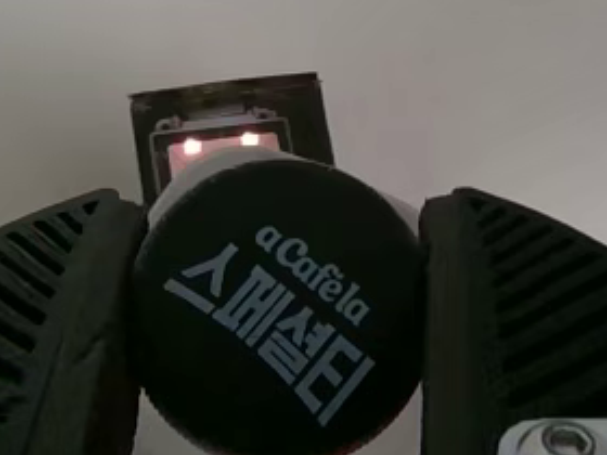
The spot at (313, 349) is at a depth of eleven centimetres.
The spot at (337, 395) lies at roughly eleven centimetres from the camera.
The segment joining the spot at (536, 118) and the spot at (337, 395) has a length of twenty-five centimetres.
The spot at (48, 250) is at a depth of eleven centimetres.
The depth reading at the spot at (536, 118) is thirty-three centimetres.
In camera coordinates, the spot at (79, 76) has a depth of thirty-one centimetres.
